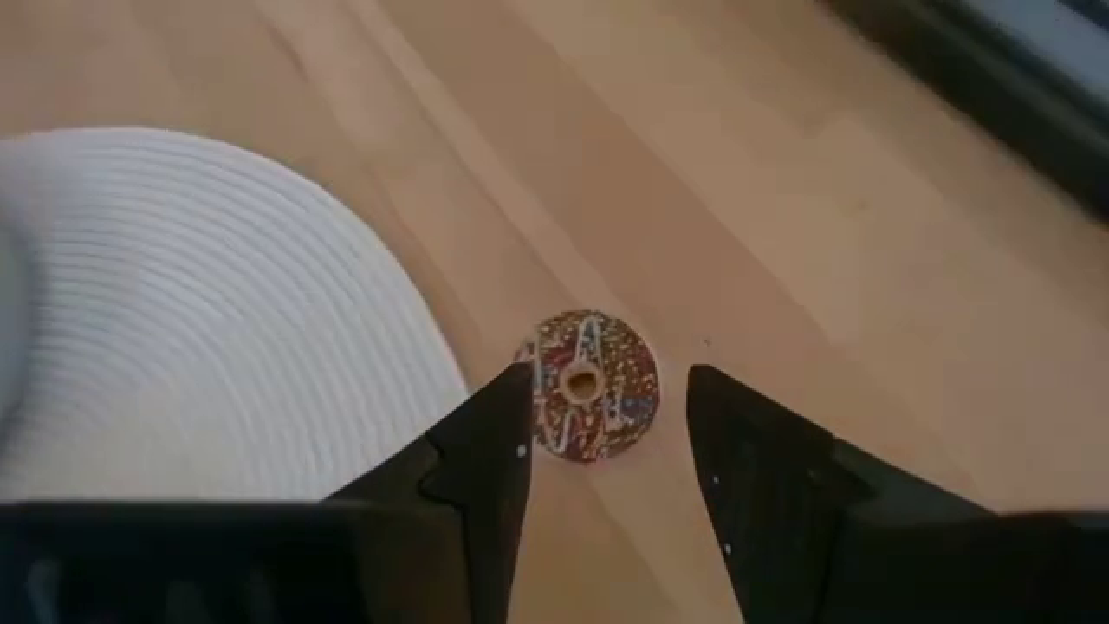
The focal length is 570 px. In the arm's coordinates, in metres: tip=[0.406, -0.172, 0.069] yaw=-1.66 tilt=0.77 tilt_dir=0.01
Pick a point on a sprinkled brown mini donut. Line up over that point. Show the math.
Sprinkled brown mini donut: at (590, 408)
Spot straight below the gripper: (609, 456)
Gap right in the picture ≈ -0.006 m
Gap up in the picture ≈ 0.013 m
Picture right, in the arm's axes = (cos(yaw), sin(yaw)) = (cos(-1.66), sin(-1.66)) = (-0.089, -0.996)
Picture up, in the arm's axes = (-sin(yaw), cos(yaw)) = (0.996, -0.089)
Move = gap right × picture right + gap up × picture up = -0.006 × (-0.089, -0.996) + 0.013 × (0.996, -0.089) = (0.013, 0.005) m
Goal = tip + move = (0.406, -0.172) + (0.013, 0.005) = (0.419, -0.167) m
Distance to move = √(0.013² + 0.005²) = 0.014 m
Lined up before moving (within 0.02 m)? 0.014 < 0.02, so yes
